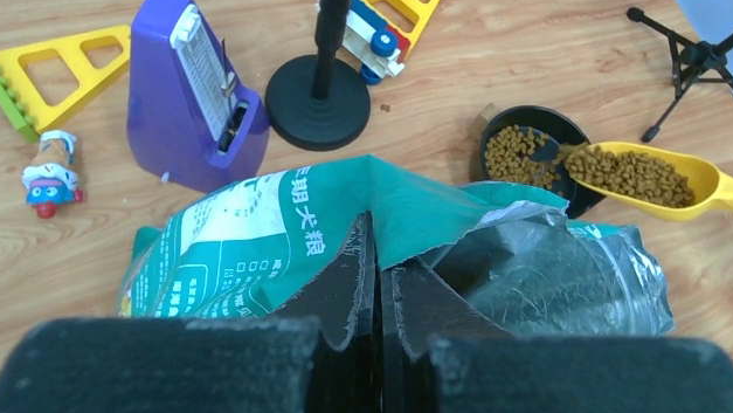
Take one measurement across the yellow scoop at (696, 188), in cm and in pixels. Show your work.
Real size ~ 5.2 cm
Edges: (690, 219), (703, 159)
Size in pixels = sqrt((703 - 690)**2 + (219 - 159)**2) = 61 px
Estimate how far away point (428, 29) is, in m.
0.604
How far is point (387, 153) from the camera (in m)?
0.530
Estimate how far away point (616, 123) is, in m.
0.605
